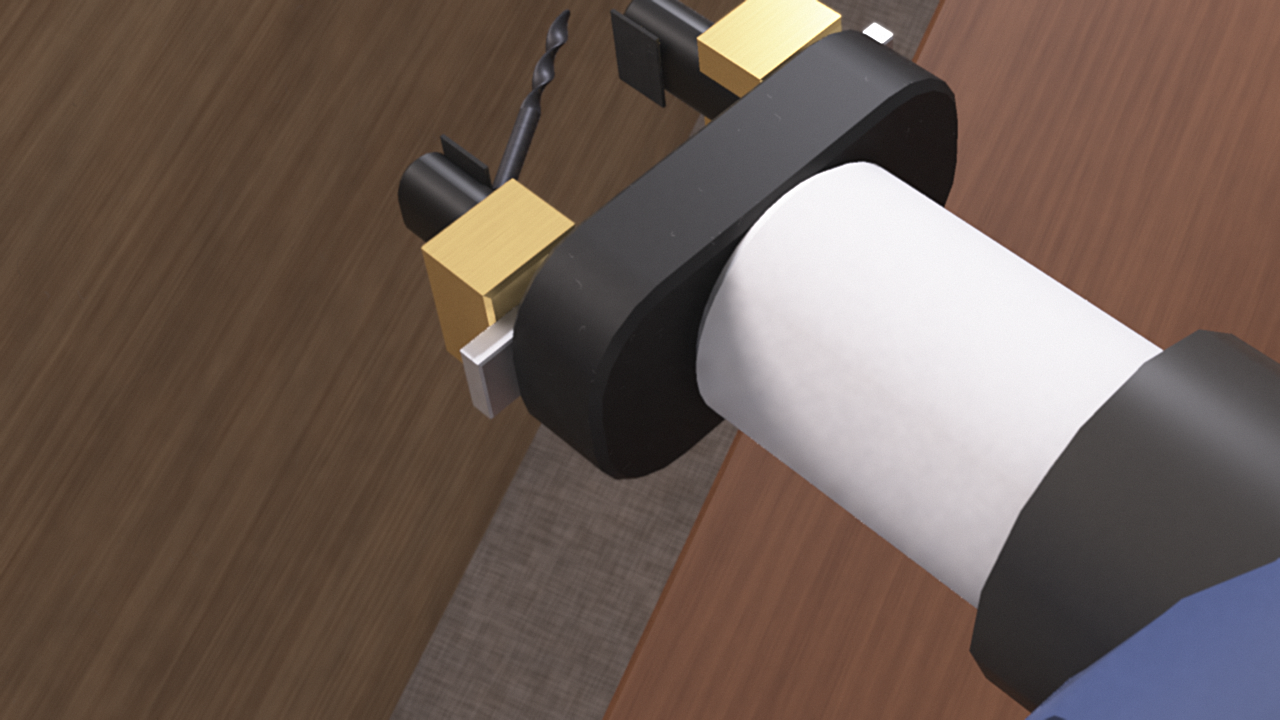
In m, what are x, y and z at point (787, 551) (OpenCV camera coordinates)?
(0.042, 0.054, 0.642)

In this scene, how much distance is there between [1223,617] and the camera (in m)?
0.345

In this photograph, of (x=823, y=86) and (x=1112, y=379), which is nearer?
(x=1112, y=379)

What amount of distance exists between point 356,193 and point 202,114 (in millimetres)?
201

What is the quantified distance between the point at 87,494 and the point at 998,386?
0.556 metres

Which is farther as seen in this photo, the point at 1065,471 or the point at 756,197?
the point at 756,197

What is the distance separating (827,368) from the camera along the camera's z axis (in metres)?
0.403

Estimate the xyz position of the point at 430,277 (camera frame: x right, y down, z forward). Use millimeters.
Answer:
(-41, -16, 439)

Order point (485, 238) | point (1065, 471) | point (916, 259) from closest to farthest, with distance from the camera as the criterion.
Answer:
point (1065, 471) → point (916, 259) → point (485, 238)

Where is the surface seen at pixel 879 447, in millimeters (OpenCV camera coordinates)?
(42, 15, 397)

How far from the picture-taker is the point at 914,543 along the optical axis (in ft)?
1.319

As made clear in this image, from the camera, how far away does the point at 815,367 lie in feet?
1.325

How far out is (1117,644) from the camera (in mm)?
363

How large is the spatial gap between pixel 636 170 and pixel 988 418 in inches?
47.42

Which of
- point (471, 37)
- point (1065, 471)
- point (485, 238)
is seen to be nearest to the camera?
point (1065, 471)

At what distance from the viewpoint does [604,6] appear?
1326 mm

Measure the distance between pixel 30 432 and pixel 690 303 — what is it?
44.4 centimetres

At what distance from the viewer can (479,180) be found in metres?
0.458

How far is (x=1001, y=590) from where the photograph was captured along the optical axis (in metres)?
0.376

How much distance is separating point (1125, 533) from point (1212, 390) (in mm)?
30

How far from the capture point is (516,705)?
4.942 ft

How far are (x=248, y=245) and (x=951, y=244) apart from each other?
0.565m
